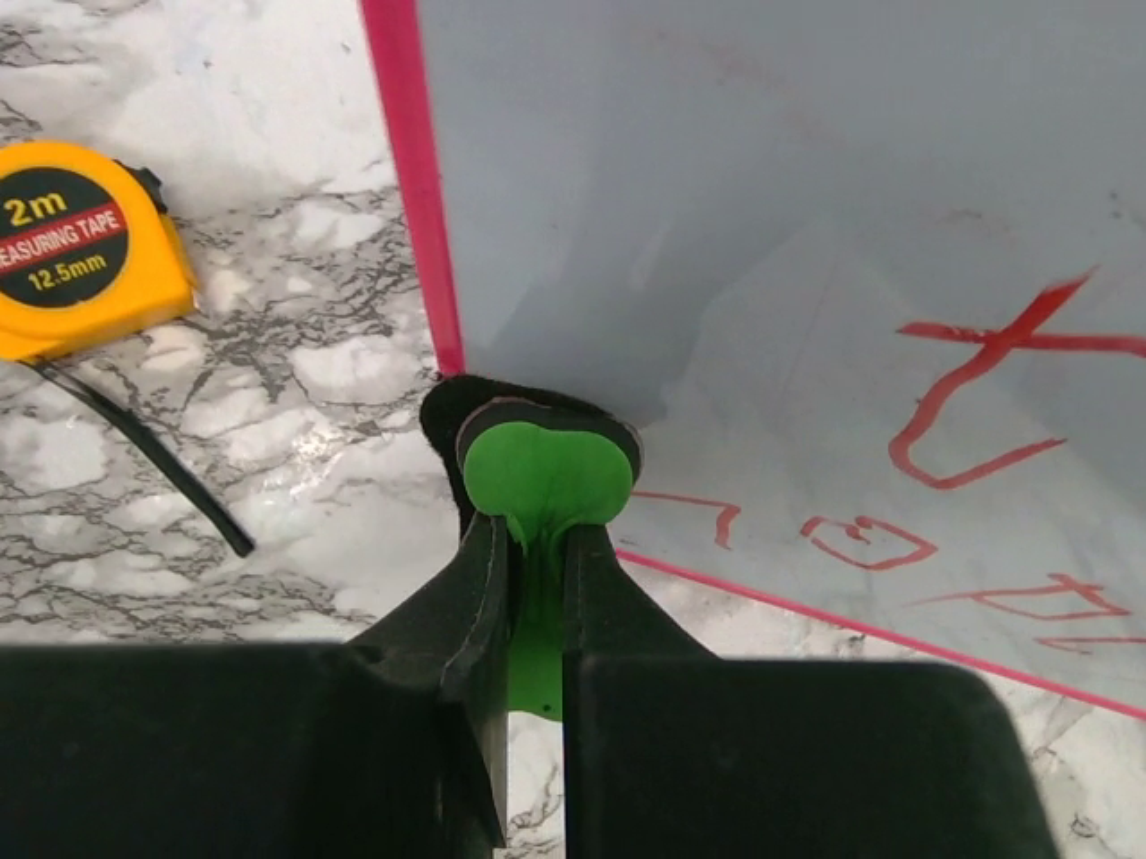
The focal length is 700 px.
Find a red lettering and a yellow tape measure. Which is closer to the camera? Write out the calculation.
Red lettering: at (853, 528), depth ≈ 16.9 cm
Yellow tape measure: at (94, 260), depth ≈ 19.7 cm
Compare the depths: 16.9 < 19.7
Answer: red lettering
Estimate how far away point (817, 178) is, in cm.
8.9
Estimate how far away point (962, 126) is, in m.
0.079
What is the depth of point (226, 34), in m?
0.224
